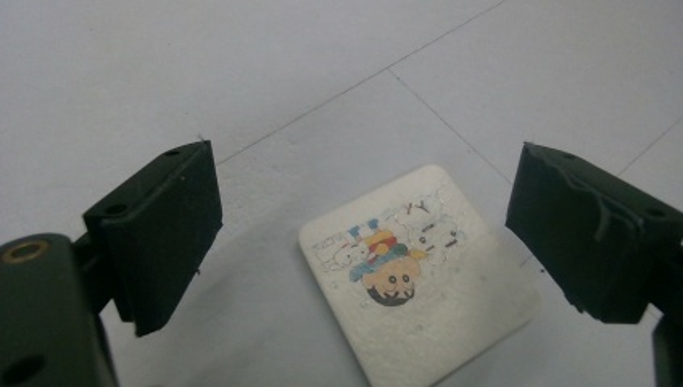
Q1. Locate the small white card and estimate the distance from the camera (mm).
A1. x=418, y=273, 110 mm

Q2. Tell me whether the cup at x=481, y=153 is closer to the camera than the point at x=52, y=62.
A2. This photo doesn't show any cup.

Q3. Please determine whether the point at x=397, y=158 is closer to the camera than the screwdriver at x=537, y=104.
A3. I don't see the screwdriver anywhere in the frame.

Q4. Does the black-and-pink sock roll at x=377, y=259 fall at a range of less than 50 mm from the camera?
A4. I can't answer that: there isn't a black-and-pink sock roll in the photo.

